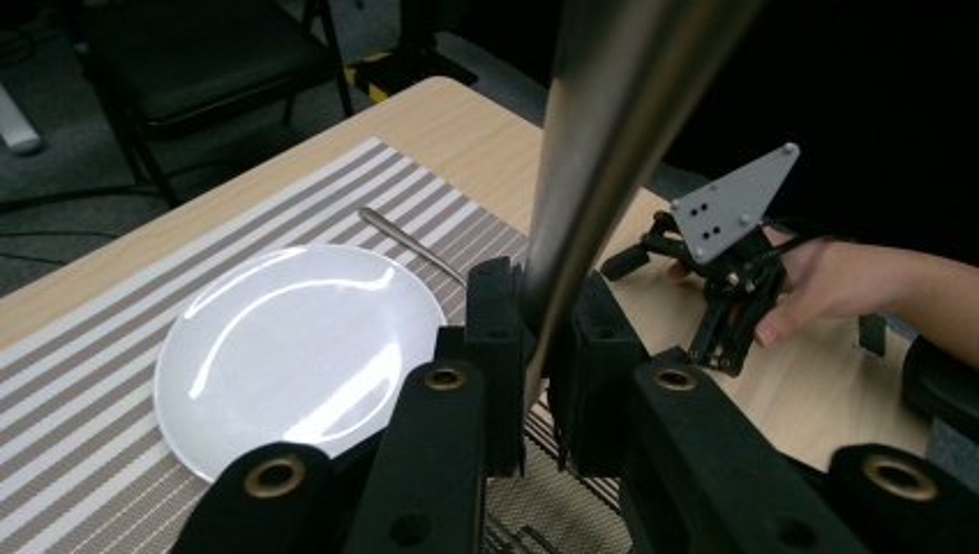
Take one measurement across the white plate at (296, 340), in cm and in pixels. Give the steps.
Physical size ~ 19.7 cm
Edges: (155, 384), (442, 325)
Size in pixels = sqrt((442 - 155)**2 + (384 - 325)**2) = 293 px
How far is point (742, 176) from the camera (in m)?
0.32
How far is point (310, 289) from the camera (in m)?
0.40
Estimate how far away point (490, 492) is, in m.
0.33
